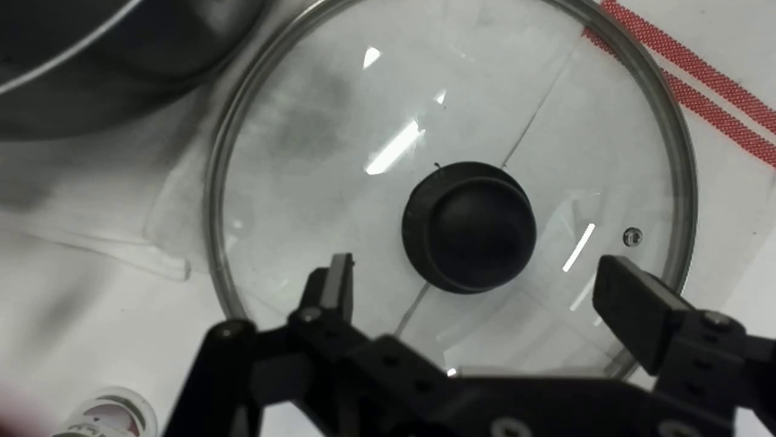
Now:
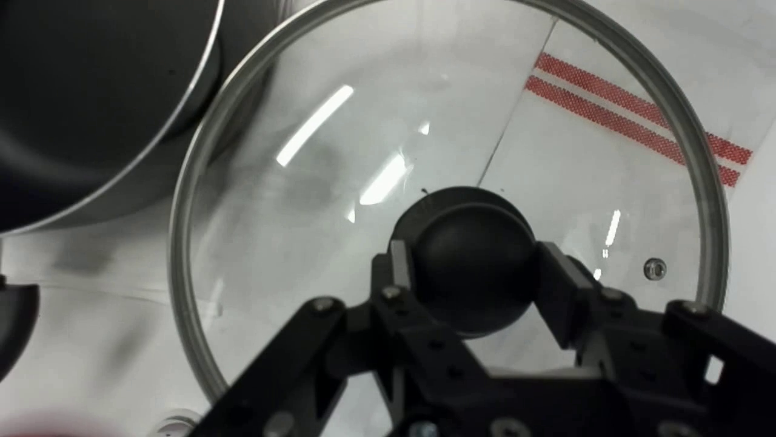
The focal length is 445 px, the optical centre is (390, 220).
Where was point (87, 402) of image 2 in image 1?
[5, 372]
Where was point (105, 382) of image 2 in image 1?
[30, 349]
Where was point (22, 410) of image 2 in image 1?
out of view
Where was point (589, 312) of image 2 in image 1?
on the gripper
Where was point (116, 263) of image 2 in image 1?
[56, 200]
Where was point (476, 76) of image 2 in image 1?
[526, 15]
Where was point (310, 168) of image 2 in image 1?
[316, 105]
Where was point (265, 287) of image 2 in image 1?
[246, 247]
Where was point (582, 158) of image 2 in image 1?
[637, 127]
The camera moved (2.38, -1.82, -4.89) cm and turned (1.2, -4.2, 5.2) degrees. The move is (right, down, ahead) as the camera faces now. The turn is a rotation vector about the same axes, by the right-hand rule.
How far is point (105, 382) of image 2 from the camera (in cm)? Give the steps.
Match in image 1: (30, 349)
Lens distortion: small
Without the rotation = (30, 349) rotated by (-1.2, 4.2, -5.2) degrees = (91, 381)
Parallax in x = 91 - 105 = -14 px
Pixels from centre = 91 - 390 = -299 px
Depth = (focal length * move right - pixels from centre * move ahead) / parallax = (445 * 2.38 - (-299) * (-4.89)) / (-14) = (1059.1 - 1462.11) / (-14) = -403.01 / (-14) = 28.8 cm
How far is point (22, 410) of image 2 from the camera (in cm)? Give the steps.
Match in image 1: out of view, so can't triangulate
Depth by eye ~ 29.7 cm
